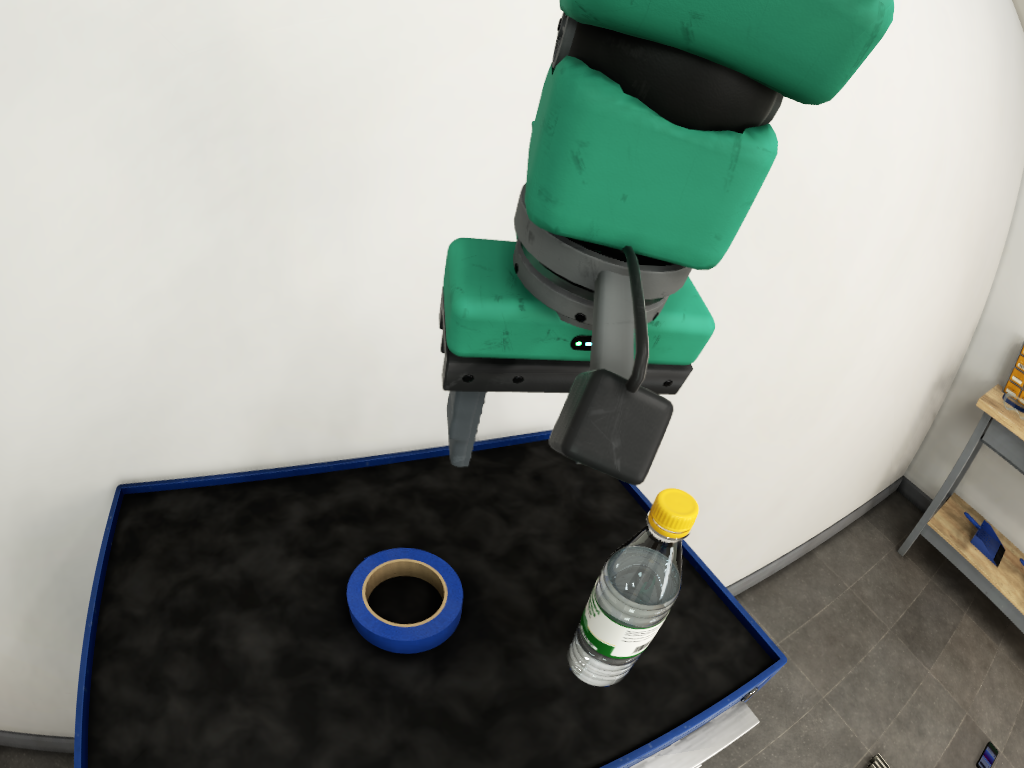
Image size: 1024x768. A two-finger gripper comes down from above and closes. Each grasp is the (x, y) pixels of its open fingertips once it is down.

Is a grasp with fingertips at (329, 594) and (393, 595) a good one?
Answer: Yes

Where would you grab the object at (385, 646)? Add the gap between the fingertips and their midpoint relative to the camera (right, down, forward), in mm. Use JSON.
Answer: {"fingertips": [[338, 602], [380, 603]], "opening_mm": 42, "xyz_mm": [-149, 214, 426]}

